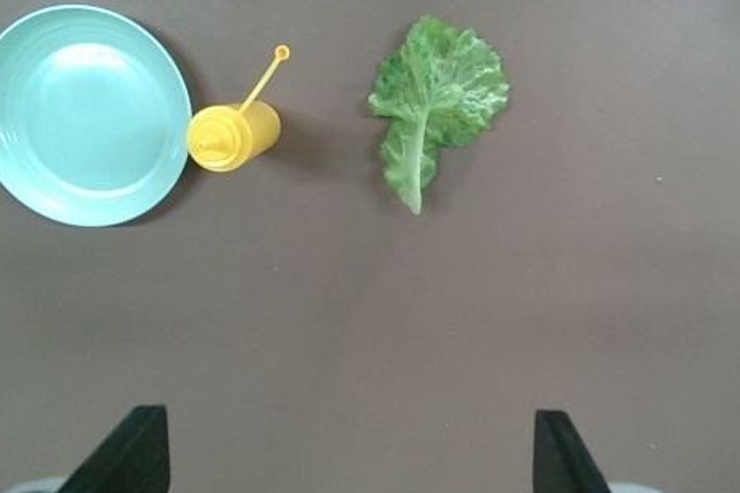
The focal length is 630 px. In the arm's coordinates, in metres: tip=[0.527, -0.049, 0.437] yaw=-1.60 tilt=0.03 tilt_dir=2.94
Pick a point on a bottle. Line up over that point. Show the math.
Bottle: pixel (233, 133)
Going straight down, the gripper lands at: (384, 192)
Error right in the picture: about -0.103 m
Error up in the picture: about 0.065 m
Picture right, in the arm's axes = (cos(yaw), sin(yaw)) = (cos(-1.60), sin(-1.60)) = (-0.029, -1.000)
Picture up, in the arm's axes = (-sin(yaw), cos(yaw)) = (1.000, -0.029)
Move = error right * picture right + error up * picture up = -0.103 * (-0.029, -1.000) + 0.065 * (1.000, -0.029) = (0.068, 0.101) m
Goal = tip + move = (0.527, -0.049) + (0.068, 0.101) = (0.595, 0.052) m
Length of the move = sqrt(0.068^2 + 0.101^2) = 0.122 m
Lined up already (within 0.02 m)? 0.122 >= 0.02, so no
